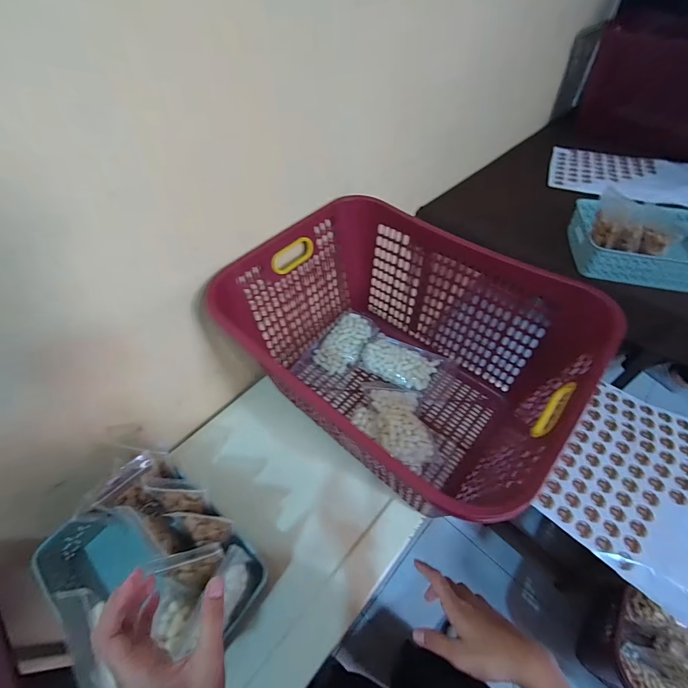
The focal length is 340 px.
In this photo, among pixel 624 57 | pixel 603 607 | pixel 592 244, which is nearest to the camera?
pixel 592 244

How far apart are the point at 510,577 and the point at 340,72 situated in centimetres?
145.6

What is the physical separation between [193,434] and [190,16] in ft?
2.515

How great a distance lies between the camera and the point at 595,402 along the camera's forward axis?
860mm

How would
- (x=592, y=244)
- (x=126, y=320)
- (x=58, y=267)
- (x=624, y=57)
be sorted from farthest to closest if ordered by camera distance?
(x=624, y=57) → (x=592, y=244) → (x=126, y=320) → (x=58, y=267)

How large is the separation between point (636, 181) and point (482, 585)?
1383 millimetres

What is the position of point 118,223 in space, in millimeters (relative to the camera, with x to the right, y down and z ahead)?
(-376, -201, 562)

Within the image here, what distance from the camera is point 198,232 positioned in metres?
0.675

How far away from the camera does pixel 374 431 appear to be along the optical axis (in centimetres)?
66.9

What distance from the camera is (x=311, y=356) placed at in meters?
0.841

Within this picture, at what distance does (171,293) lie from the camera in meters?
0.654

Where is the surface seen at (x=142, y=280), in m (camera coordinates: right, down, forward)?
(-0.363, -0.115, 0.607)

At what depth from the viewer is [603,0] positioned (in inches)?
48.64

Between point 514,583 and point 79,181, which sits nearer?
point 79,181

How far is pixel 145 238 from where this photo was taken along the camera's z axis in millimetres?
603

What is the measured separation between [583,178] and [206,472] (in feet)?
4.511

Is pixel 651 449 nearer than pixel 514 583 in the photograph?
Yes

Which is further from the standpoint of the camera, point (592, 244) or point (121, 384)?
point (592, 244)

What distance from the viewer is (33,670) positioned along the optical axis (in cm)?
43.5

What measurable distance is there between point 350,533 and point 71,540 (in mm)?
484

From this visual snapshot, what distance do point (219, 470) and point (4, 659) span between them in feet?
1.123

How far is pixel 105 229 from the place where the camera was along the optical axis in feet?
1.797

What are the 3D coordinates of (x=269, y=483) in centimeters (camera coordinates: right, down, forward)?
(-14.7, 27.5, 66.4)
